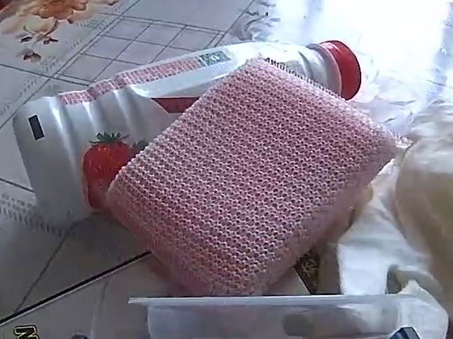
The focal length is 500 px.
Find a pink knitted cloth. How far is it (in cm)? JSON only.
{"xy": [265, 162], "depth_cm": 19.9}
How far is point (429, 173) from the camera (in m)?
0.201
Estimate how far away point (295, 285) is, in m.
0.199
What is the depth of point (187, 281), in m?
0.191
